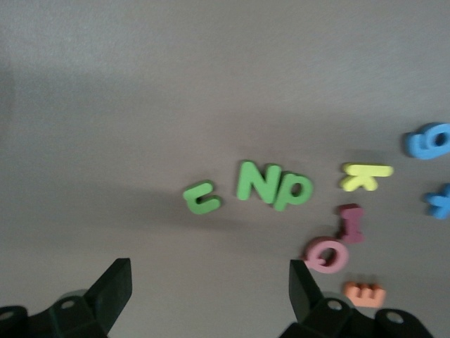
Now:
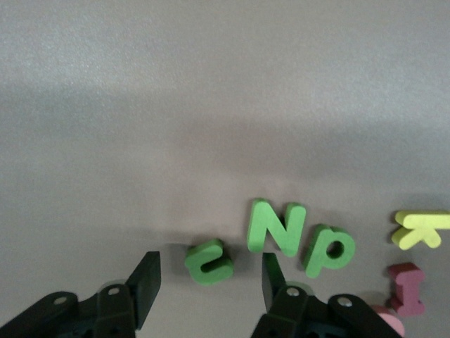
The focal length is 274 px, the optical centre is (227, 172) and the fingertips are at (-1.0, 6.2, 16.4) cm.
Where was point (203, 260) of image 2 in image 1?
[197, 194]
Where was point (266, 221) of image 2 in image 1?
[251, 177]
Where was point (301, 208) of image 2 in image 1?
[278, 167]
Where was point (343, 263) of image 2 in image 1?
[302, 200]
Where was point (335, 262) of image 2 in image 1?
[296, 199]
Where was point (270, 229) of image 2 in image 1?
[254, 183]
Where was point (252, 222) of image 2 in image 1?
[241, 178]
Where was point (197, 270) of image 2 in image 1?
[193, 201]
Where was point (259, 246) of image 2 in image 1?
[245, 196]
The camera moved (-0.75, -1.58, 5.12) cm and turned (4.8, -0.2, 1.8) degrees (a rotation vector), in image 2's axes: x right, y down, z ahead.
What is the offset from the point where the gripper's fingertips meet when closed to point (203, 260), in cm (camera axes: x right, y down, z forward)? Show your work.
In image 1: (197, 194)
Lens distortion: small
Without the rotation = (197, 194) rotated by (-4.8, 0.2, -1.8) degrees = (199, 218)
Shift in y = 218 − 260 = -42 px
Pixels from centre = 218 − 172 = 46 px
Depth = (focal length × move down − pixels from centre × move ahead) ÷ shift = (274 × (-1.58) − 46 × 5.12) ÷ (-42) = (-432.92 − 235.52) ÷ (-42) = -668.44 ÷ (-42) = 15.9 cm
Right of the camera = (x − centre x) × depth ÷ focal length = (203 − 227) × 15.9 ÷ 274 = -1.4 cm
Down from the camera = (y − centre y) × depth ÷ focal length = (260 − 172) × 15.9 ÷ 274 = 5.1 cm
Offset = (right, down, depth) − fingertips = (-1.4, 5.1, 15.9) − (-1.0, 6.2, 16.4) = (-0.4, -1.1, -0.5) cm
Would closing now pinch that exact spot? maybe
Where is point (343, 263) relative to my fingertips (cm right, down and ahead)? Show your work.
In image 1: (302, 200)
Lens distortion: small
Without the rotation = (302, 200) rotated by (-4.8, 0.2, -1.8) degrees = (305, 221)
Shift in y = 221 − 263 = -42 px
Pixels from centre = 221 − 172 = 49 px
Depth = (focal length × move down − pixels from centre × move ahead) ÷ shift = (274 × (-1.58) − 49 × 5.12) ÷ (-42) = (-432.92 − 250.88) ÷ (-42) = -683.8 ÷ (-42) = 16.3 cm
Right of the camera = (x − centre x) × depth ÷ focal length = (343 − 227) × 16.3 ÷ 274 = 6.9 cm
Down from the camera = (y − centre y) × depth ÷ focal length = (263 − 172) × 16.3 ÷ 274 = 5.4 cm
Offset = (right, down, depth) − fingertips = (6.9, 5.4, 16.3) − (-1.0, 6.2, 16.4) = (7.9, -0.8, -0.1) cm
Would closing now pinch that exact spot? no
